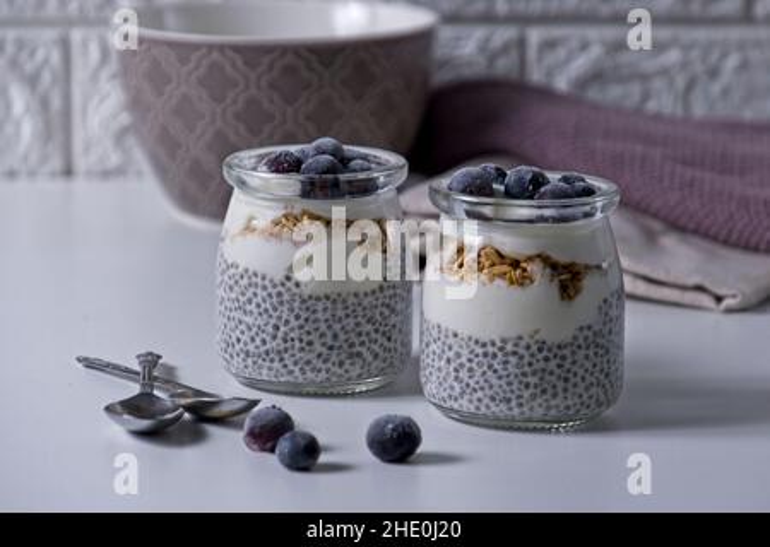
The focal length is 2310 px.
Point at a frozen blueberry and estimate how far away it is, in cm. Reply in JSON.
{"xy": [394, 438], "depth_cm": 75.4}
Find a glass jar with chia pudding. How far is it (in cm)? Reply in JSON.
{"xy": [524, 301], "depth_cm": 76.8}
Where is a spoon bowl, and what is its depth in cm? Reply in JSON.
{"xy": [213, 404], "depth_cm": 79.4}
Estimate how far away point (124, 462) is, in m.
0.756
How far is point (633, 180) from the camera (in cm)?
102.8
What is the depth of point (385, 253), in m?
0.818
